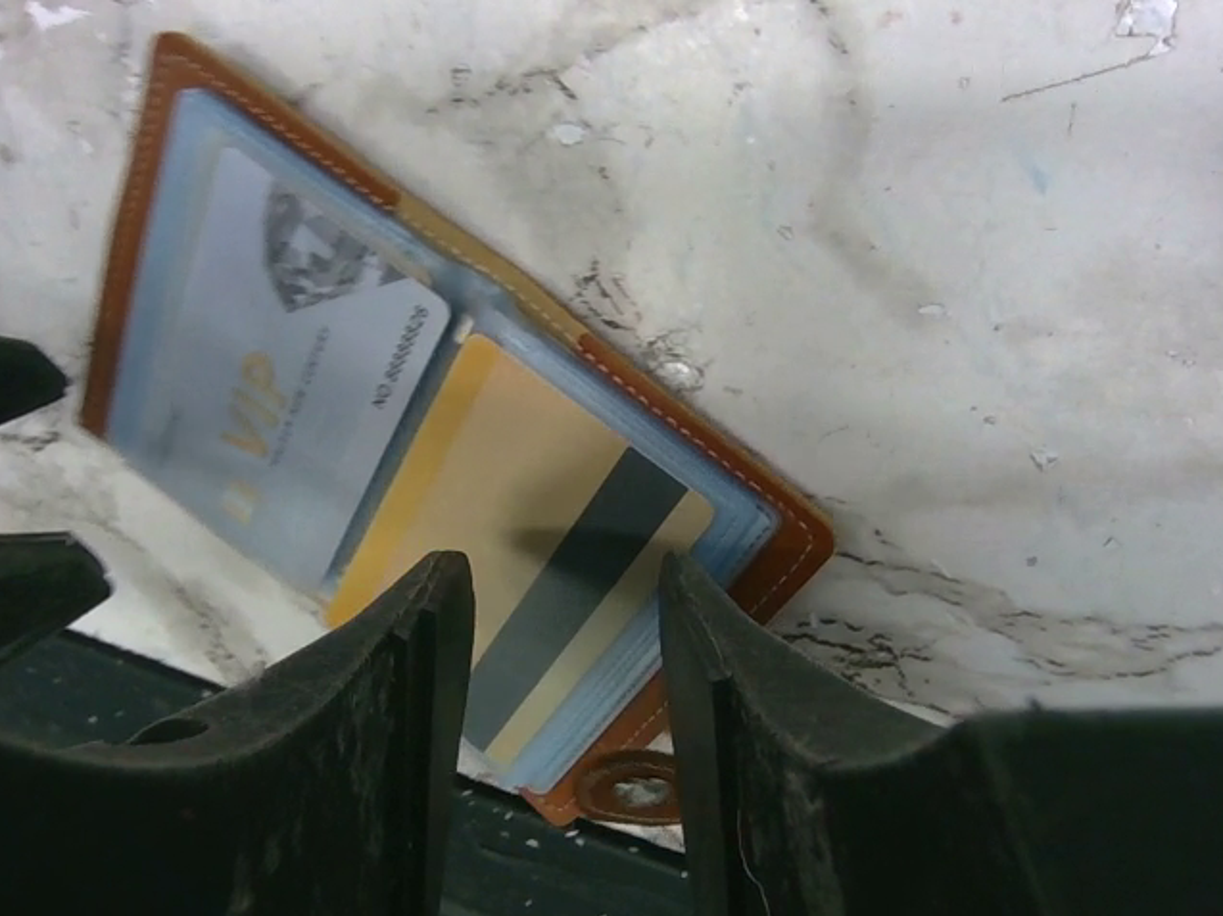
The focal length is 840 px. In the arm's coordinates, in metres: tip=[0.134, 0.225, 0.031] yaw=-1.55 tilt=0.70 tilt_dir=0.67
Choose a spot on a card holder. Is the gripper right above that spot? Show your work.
Card holder: pixel (308, 394)
Spot straight below the gripper: (589, 549)
Error right in the picture ≈ -0.065 m
Error up in the picture ≈ 0.024 m
Picture right, in the arm's axes = (cos(yaw), sin(yaw)) = (cos(-1.55), sin(-1.55)) = (0.021, -1.000)
Picture up, in the arm's axes = (-sin(yaw), cos(yaw)) = (1.000, 0.021)
Move = error right × picture right + error up × picture up = -0.065 × (0.021, -1.000) + 0.024 × (1.000, 0.021) = (0.023, 0.066) m
Goal = tip + move = (0.134, 0.225) + (0.023, 0.066) = (0.157, 0.291) m
Distance to move = √(0.023² + 0.066²) = 0.070 m
Lined up (within 0.02 m)? 0.070 ≥ 0.02, so no
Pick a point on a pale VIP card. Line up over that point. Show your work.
Pale VIP card: pixel (302, 331)
Spot straight below the gripper: (589, 549)
Error right in the picture ≈ -0.064 m
Error up in the picture ≈ 0.037 m
Picture right, in the arm's axes = (cos(yaw), sin(yaw)) = (cos(-1.55), sin(-1.55)) = (0.021, -1.000)
Picture up, in the arm's axes = (-sin(yaw), cos(yaw)) = (1.000, 0.021)
Move = error right × picture right + error up × picture up = -0.064 × (0.021, -1.000) + 0.037 × (1.000, 0.021) = (0.036, 0.065) m
Goal = tip + move = (0.134, 0.225) + (0.036, 0.065) = (0.170, 0.290) m
Distance to move = √(0.036² + 0.065²) = 0.074 m
Lined up already (within 0.02 m)? 0.074 ≥ 0.02, so no
